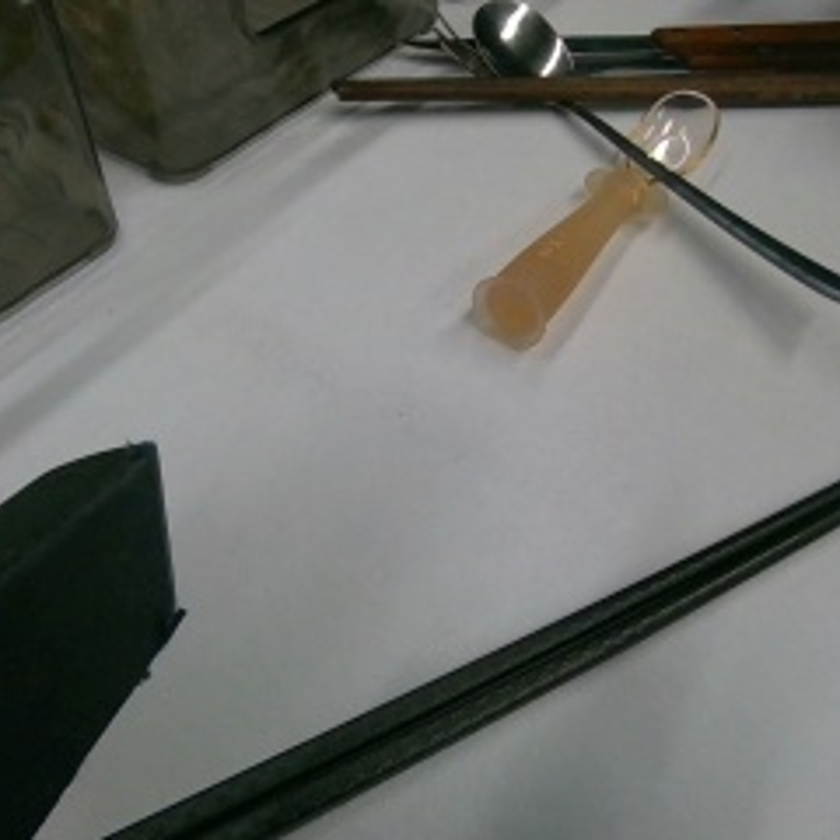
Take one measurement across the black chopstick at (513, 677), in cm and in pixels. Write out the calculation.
Actual size ≈ 1.0 cm
Edge pixels: (501, 652), (526, 703)
Size in pixels = √((526 − 501)² + (703 − 652)²) = 57 px
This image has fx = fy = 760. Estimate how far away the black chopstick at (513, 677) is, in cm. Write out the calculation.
Distance from the camera = focal length × actual size / size in pixels = 760 × 1.0 / 57 = 13.3 cm
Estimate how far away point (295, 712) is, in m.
0.135
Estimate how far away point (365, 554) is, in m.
0.156
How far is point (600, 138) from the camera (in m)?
0.269
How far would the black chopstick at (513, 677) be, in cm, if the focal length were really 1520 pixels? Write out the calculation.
Distance from the camera = focal length × actual size / size in pixels = 1520 × 1.0 / 57 = 26.7 cm
